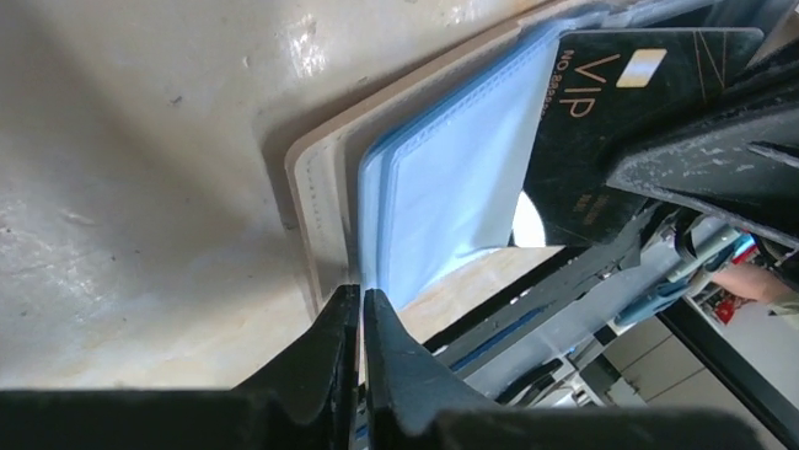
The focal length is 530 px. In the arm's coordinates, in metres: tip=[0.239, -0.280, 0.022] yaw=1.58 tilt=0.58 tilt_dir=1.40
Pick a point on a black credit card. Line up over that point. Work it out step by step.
Black credit card: pixel (637, 79)
Where the gripper would land: (334, 269)
Error right in the image ≈ 0.082 m
Error up in the image ≈ 0.044 m
Image right, in the arm's axes = (cos(yaw), sin(yaw)) = (cos(1.58), sin(1.58)) = (-0.009, 1.000)
Image up, in the arm's axes = (-sin(yaw), cos(yaw)) = (-1.000, -0.009)
Move = error right × image right + error up × image up = 0.082 × (-0.009, 1.000) + 0.044 × (-1.000, -0.009) = (-0.045, 0.082) m
Goal = tip + move = (0.239, -0.280) + (-0.045, 0.082) = (0.194, -0.198) m
Length of the move = √((-0.045)² + 0.082²) = 0.094 m
Lined up before the move (within 0.02 m)? 0.094 ≥ 0.02, so no
